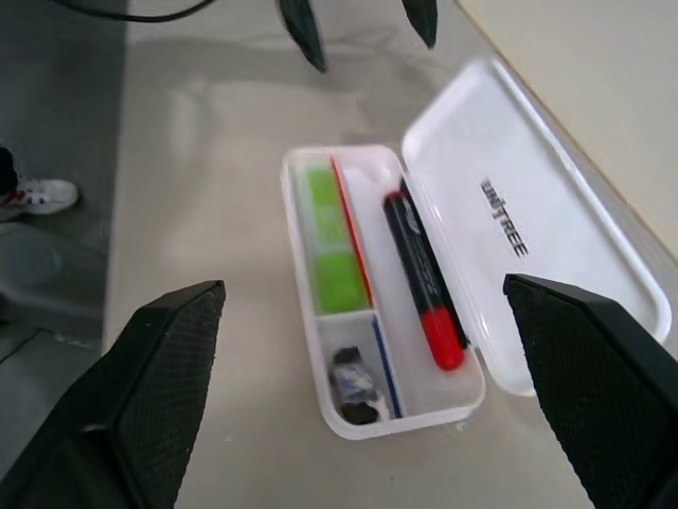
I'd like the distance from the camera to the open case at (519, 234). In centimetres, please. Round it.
23 cm
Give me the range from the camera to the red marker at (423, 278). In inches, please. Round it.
10 in
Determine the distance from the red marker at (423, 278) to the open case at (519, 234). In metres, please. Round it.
0.06 m
